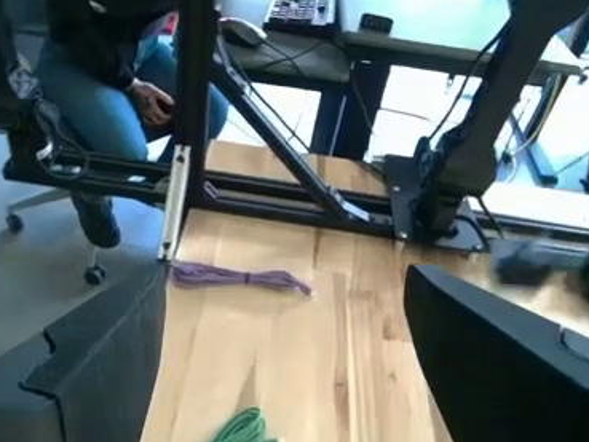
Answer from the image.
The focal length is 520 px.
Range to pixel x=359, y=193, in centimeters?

About 81.9 centimetres.

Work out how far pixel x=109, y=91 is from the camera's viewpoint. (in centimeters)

Somewhere near 135.5 centimetres.

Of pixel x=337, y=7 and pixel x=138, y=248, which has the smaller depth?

Pixel x=337, y=7, it seems.

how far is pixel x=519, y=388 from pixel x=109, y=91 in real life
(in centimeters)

Close to 143.9 centimetres.

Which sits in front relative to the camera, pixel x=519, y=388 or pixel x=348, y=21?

Should be pixel x=519, y=388.

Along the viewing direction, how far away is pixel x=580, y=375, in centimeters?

About 6.6 centimetres from the camera.

